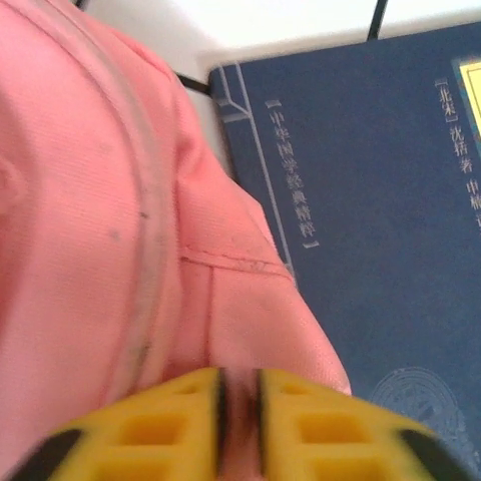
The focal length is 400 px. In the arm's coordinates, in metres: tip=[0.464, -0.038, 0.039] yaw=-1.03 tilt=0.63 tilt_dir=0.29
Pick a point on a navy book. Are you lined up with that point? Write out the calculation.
Navy book: at (397, 230)
Spot straight below the gripper: (239, 386)
Gap right in the picture ~ 0.056 m
Gap up in the picture ~ 0.042 m
Picture right, in the arm's axes = (cos(yaw), sin(yaw)) = (cos(-1.03), sin(-1.03)) = (0.515, -0.857)
Picture up, in the arm's axes = (-sin(yaw), cos(yaw)) = (0.857, 0.515)
Move = gap right * picture right + gap up * picture up = 0.056 * (0.515, -0.857) + 0.042 * (0.857, 0.515) = (0.065, -0.026) m
Target = tip + move = (0.464, -0.038) + (0.065, -0.026) = (0.529, -0.064) m
Distance to move = sqrt(0.065**2 + (-0.026)**2) = 0.070 m
Lined up (within 0.02 m)? 0.070 >= 0.02, so no
